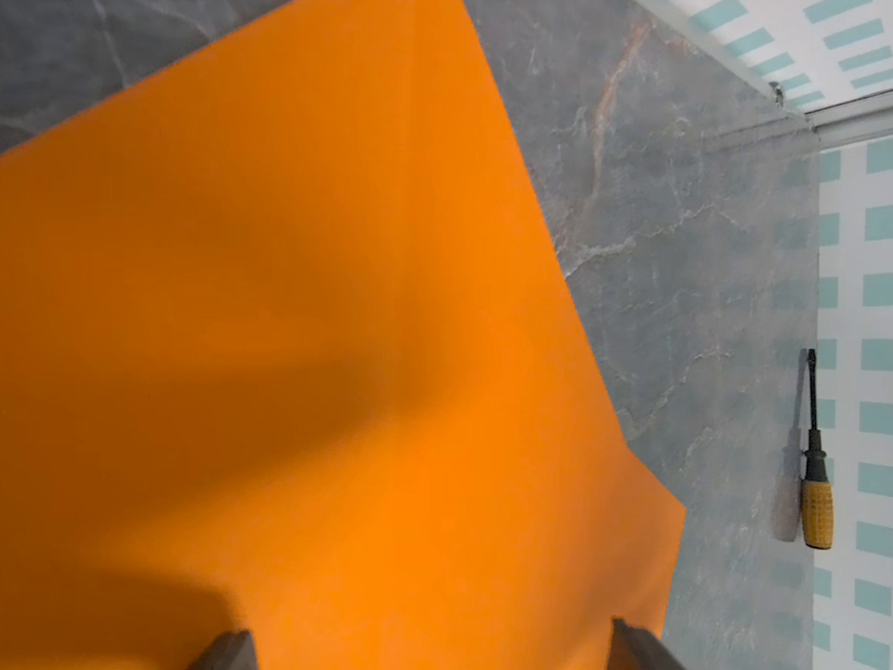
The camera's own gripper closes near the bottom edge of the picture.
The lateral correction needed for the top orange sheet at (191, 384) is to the left.
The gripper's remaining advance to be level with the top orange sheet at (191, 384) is 1.7 centimetres.
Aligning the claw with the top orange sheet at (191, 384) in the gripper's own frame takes 4.1 centimetres left and 4.6 centimetres up.
